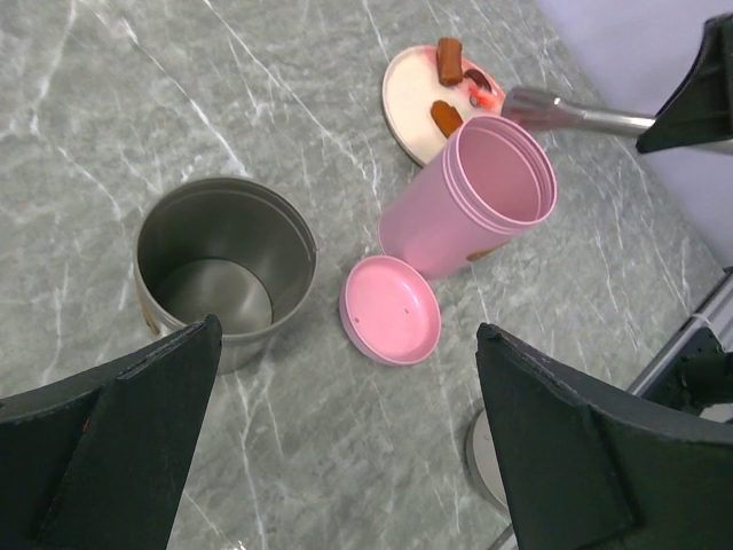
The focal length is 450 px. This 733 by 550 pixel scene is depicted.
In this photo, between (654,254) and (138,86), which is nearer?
(138,86)

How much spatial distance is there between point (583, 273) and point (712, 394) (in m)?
0.218

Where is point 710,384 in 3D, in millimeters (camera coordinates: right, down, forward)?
(438, 135, 562)

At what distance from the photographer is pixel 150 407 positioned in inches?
4.04

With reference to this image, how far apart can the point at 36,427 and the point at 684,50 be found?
902 millimetres

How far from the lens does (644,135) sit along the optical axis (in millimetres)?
433

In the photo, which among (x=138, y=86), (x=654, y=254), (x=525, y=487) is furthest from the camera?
(x=654, y=254)

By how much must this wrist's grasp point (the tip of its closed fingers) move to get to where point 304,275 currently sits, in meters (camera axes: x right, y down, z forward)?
(-0.035, -0.019, 0.153)

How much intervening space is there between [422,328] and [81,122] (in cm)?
38.1

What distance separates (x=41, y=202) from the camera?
37.6 cm

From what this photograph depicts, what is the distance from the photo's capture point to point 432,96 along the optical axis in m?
0.585

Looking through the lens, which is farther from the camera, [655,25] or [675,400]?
[655,25]

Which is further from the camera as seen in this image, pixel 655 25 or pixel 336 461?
pixel 655 25

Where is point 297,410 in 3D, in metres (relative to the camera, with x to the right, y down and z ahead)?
(-0.061, 0.119, 0.401)

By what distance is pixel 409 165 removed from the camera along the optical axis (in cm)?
54.3

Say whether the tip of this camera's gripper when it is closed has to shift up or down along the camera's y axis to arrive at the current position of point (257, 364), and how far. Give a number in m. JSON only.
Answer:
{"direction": "down", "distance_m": 0.060}

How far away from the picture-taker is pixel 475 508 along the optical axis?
0.436 metres

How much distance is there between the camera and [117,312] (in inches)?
14.62

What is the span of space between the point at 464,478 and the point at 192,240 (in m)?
0.338

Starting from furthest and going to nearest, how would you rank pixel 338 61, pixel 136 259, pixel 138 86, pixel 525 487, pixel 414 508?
pixel 338 61
pixel 138 86
pixel 414 508
pixel 136 259
pixel 525 487

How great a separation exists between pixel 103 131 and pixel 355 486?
0.401m

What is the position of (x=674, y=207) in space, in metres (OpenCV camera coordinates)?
(0.510, -0.115, 0.733)

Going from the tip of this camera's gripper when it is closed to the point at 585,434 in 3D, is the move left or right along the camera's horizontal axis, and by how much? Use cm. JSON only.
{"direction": "right", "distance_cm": 4.3}

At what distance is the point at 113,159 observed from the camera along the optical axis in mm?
410

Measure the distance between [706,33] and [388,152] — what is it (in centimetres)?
31.1

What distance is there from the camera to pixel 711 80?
1.265 ft

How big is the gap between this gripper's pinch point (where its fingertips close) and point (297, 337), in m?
0.282
